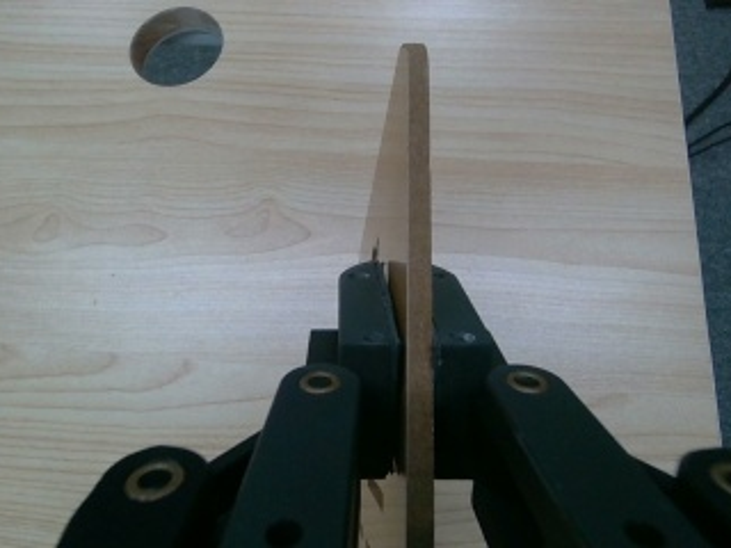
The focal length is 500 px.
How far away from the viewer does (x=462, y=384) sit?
80 millimetres

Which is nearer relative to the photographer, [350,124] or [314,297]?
[314,297]

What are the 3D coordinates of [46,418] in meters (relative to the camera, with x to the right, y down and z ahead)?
(-0.135, 0.061, 0.205)

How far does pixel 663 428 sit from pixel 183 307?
20.3cm

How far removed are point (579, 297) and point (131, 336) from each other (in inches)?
7.58

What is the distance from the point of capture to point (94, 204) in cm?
23.2

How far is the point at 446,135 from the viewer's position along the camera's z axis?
23.4 centimetres

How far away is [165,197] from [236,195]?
0.03 metres

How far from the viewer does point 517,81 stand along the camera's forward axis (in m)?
0.24

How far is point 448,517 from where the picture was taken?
0.631 ft

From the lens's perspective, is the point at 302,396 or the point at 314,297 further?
the point at 314,297

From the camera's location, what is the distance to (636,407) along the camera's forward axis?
19.8 centimetres

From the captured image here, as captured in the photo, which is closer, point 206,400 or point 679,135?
point 206,400

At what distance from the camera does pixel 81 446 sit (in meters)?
0.20

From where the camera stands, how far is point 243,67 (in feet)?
0.82

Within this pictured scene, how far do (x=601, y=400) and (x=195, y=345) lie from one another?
16.9 cm

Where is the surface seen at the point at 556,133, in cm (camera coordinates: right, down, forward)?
(8.8, -6.5, 23.2)

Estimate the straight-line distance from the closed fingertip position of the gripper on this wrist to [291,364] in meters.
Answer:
0.11

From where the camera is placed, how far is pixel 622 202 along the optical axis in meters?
0.22

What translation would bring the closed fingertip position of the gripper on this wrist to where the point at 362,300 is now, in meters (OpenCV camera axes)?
(-0.007, -0.001, -0.016)

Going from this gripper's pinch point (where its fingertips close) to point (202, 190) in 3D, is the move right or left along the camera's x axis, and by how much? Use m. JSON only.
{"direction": "left", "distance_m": 0.083}

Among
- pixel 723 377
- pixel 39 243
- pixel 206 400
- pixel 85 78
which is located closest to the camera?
pixel 206 400

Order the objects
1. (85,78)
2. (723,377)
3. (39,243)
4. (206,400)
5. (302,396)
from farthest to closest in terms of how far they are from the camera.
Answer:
(723,377) → (85,78) → (39,243) → (206,400) → (302,396)

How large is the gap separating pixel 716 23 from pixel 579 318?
1.11m

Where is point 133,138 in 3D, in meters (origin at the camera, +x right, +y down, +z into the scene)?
(-0.114, -0.067, 0.241)

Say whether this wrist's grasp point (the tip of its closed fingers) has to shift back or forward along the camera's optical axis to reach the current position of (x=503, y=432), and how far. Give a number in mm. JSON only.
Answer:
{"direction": "back", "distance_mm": 45}

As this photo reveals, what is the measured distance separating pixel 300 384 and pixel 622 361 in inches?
6.80
